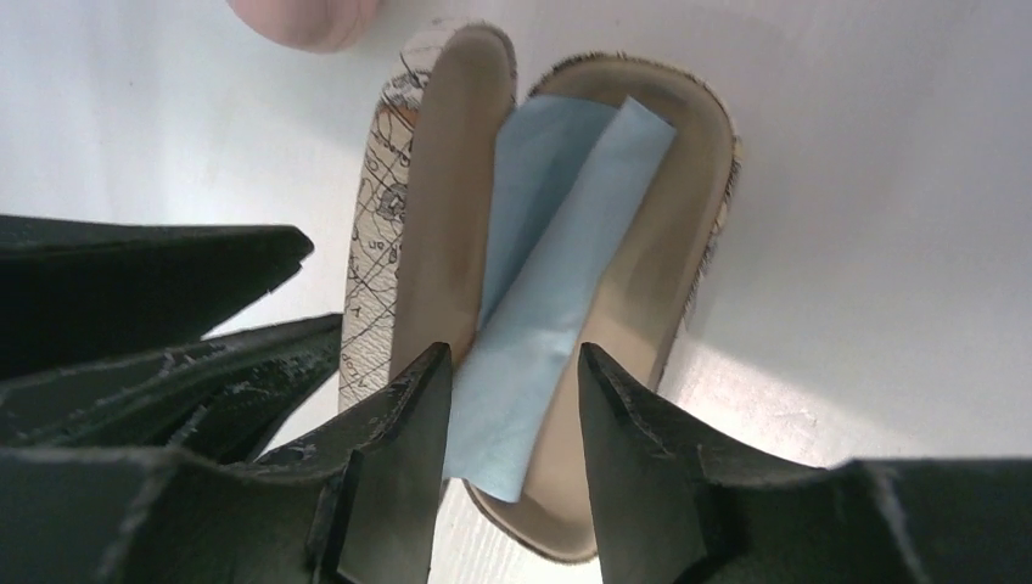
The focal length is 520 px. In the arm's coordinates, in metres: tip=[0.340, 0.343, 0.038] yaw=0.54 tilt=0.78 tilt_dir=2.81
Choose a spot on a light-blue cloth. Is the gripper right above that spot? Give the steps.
Light-blue cloth: at (582, 149)
Going straight down, the gripper lands at: (528, 342)
Error right in the image ≈ 0.011 m
Error up in the image ≈ 0.056 m
Image right, in the arm's axes = (cos(yaw), sin(yaw)) = (cos(0.54), sin(0.54)) = (0.858, 0.514)
Image up, in the arm's axes = (-sin(yaw), cos(yaw)) = (-0.514, 0.858)
Move = error right × image right + error up × image up = 0.011 × (0.858, 0.514) + 0.056 × (-0.514, 0.858) = (-0.019, 0.054) m
Goal = tip + move = (0.340, 0.343) + (-0.019, 0.054) = (0.321, 0.397) m
Distance to move = √((-0.019)² + 0.054²) = 0.057 m
Lined up (within 0.02 m)? 0.057 ≥ 0.02, so no
